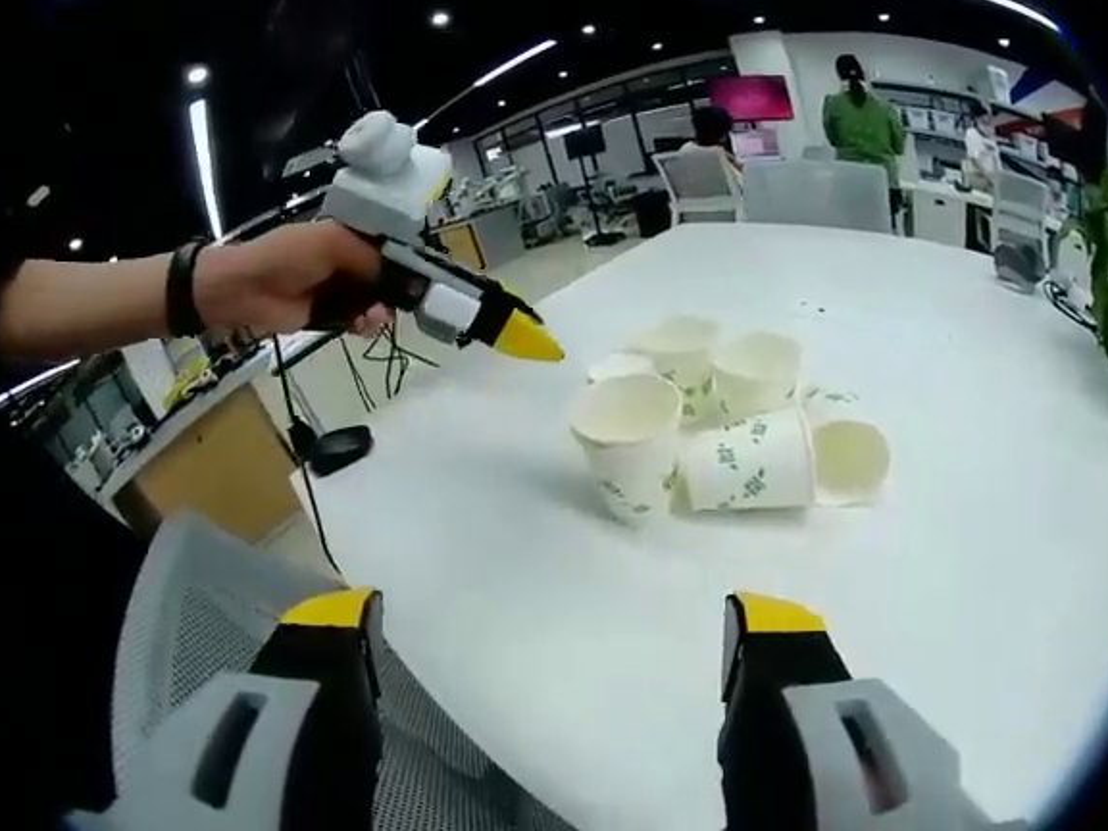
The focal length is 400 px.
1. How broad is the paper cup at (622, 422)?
~0.057m.
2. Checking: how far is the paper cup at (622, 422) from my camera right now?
~0.257m.
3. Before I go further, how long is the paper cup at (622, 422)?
~0.100m.
